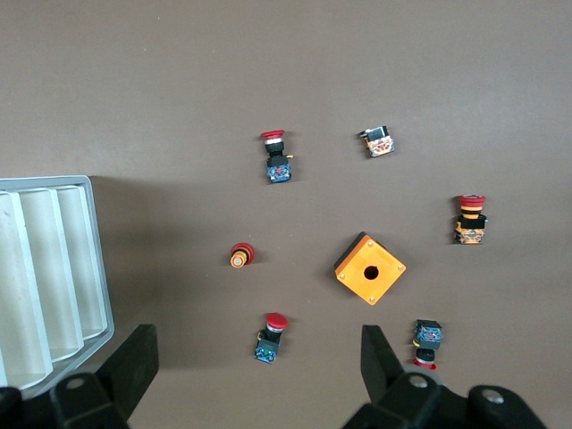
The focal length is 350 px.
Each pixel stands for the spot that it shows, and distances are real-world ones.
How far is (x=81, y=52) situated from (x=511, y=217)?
73.1cm

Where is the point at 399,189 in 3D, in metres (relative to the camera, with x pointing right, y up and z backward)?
(0.177, 0.047, -0.550)

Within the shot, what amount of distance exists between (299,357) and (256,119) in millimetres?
409

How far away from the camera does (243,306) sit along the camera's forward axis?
594 millimetres

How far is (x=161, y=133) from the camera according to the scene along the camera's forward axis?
556 millimetres

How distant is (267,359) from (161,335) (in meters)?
0.195

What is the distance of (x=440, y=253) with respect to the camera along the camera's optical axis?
0.563m

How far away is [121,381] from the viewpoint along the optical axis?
0.118 metres

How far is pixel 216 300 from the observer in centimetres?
59.5

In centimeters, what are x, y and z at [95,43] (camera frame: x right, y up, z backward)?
(-30.4, 27.5, -53.9)

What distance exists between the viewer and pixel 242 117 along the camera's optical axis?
545 mm

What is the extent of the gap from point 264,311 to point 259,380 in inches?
5.16

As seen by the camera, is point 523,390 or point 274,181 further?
point 523,390

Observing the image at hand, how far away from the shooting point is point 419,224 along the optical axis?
0.558 metres

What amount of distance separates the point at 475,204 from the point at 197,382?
556 mm

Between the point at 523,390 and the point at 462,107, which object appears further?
the point at 523,390

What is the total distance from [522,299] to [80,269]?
28.48 inches

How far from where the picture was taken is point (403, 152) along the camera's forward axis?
541mm

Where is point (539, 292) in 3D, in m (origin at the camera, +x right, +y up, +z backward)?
(0.413, -0.122, -0.565)

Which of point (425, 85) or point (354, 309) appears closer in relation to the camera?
point (425, 85)

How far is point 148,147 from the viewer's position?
0.560 meters
